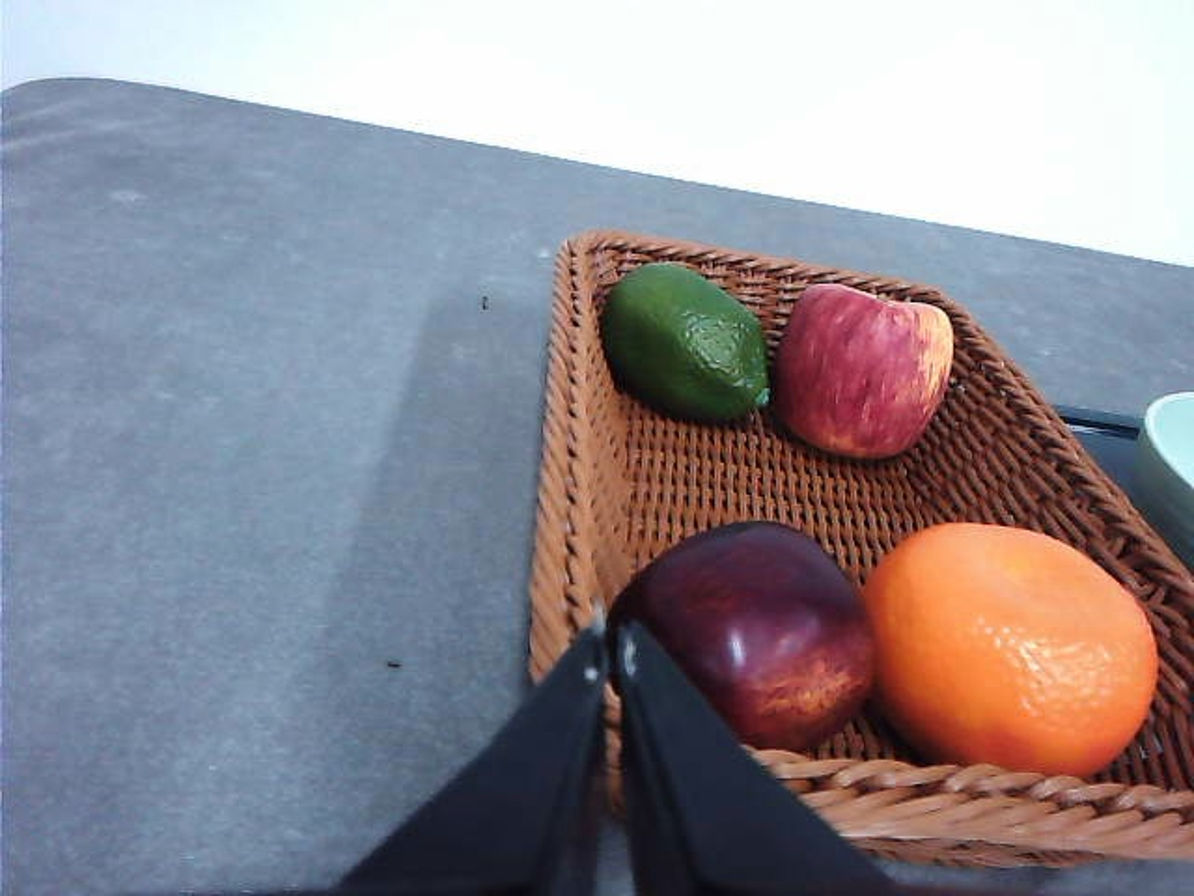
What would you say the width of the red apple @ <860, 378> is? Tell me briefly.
About 6.9 centimeters.
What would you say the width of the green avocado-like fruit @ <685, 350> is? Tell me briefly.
About 5.6 centimeters.
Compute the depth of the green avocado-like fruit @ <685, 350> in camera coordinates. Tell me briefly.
34.7 centimeters or so.
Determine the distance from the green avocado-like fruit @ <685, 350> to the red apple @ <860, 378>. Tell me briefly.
Approximately 7.0 centimeters.
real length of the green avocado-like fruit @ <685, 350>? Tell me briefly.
around 8.1 centimeters
